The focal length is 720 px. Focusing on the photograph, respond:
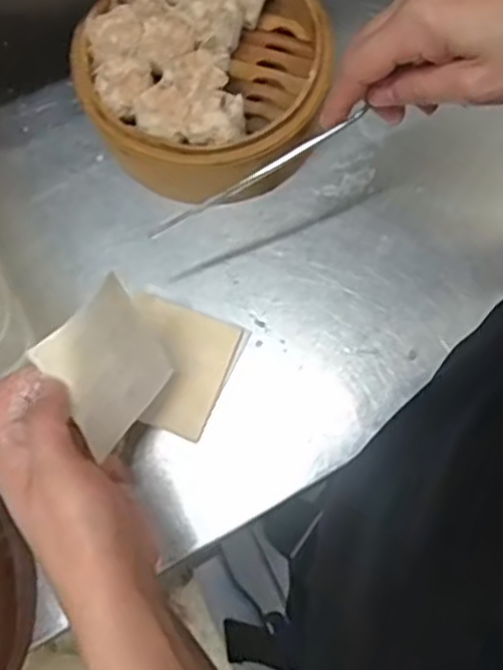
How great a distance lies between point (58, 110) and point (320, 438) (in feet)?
0.951

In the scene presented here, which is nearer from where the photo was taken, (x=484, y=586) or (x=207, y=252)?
(x=484, y=586)

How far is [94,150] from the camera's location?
19.65 inches

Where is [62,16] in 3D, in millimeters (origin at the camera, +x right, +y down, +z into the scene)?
(-167, -282, 618)

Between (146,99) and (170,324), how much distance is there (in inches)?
5.61

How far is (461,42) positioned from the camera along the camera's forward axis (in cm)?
28.4

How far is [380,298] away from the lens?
471mm

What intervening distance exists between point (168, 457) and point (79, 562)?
0.123 meters

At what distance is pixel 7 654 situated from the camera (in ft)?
1.330

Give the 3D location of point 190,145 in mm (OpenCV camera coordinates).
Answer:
(-37, -115, 428)

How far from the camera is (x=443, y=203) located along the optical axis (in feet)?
1.579

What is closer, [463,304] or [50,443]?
[50,443]

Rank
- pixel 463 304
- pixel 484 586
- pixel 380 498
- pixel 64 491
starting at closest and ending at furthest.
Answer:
pixel 484 586 < pixel 380 498 < pixel 64 491 < pixel 463 304

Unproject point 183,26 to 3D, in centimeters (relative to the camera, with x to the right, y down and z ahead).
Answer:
(-4.4, -19.8, 44.4)

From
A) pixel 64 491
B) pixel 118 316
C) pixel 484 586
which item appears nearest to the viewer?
pixel 484 586

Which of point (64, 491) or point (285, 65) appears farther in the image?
point (285, 65)

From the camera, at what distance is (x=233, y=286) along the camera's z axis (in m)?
0.477

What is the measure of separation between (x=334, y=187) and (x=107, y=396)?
0.211m

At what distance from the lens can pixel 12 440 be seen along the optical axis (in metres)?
0.362

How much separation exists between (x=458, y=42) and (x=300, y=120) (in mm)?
155

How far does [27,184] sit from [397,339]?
27.1 cm

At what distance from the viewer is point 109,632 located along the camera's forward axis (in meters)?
0.337

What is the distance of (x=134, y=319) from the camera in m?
0.410
